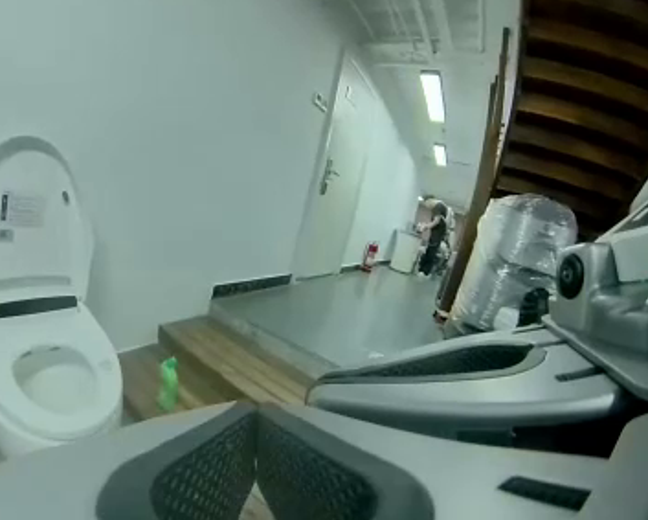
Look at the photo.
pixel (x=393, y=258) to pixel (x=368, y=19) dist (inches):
136.0
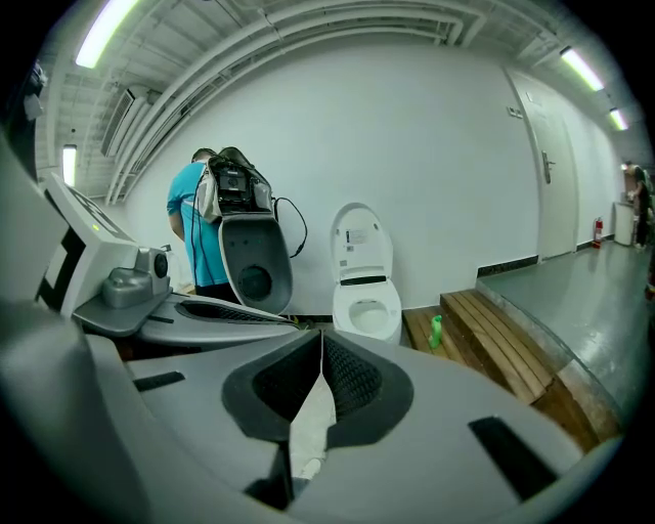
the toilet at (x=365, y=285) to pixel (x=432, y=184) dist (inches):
32.9
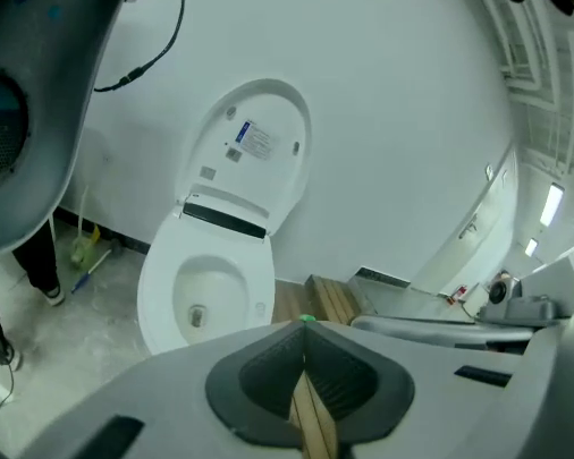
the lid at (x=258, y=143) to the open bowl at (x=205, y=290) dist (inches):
22.6
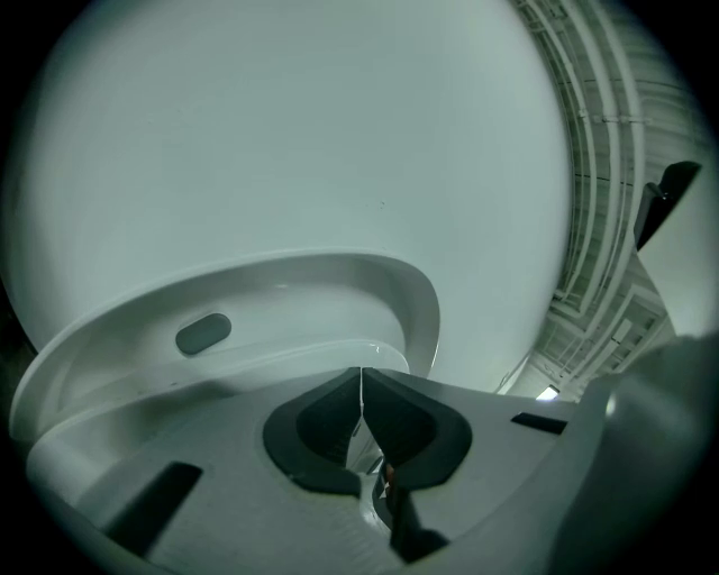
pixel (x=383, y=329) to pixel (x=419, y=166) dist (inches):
6.9
